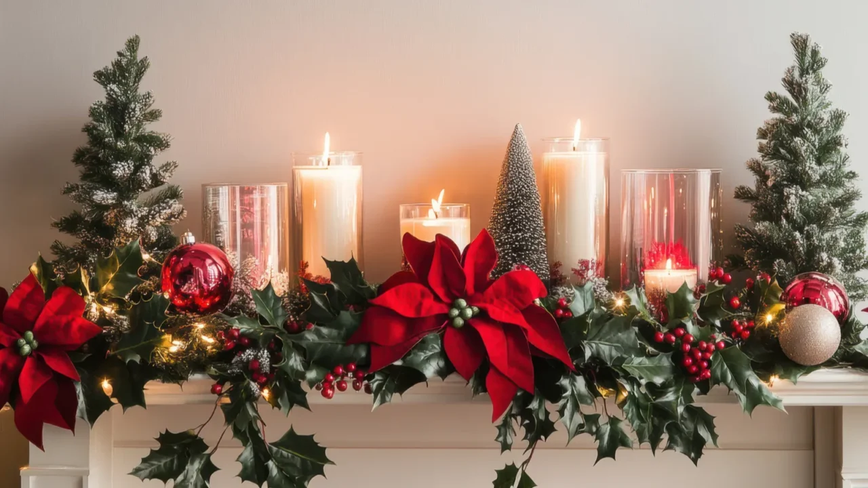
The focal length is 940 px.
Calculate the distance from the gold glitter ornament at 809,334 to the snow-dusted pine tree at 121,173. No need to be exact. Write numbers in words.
seventy-nine centimetres
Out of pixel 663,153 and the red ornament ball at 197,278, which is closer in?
the red ornament ball at 197,278
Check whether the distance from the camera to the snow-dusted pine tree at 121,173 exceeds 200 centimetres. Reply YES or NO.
NO
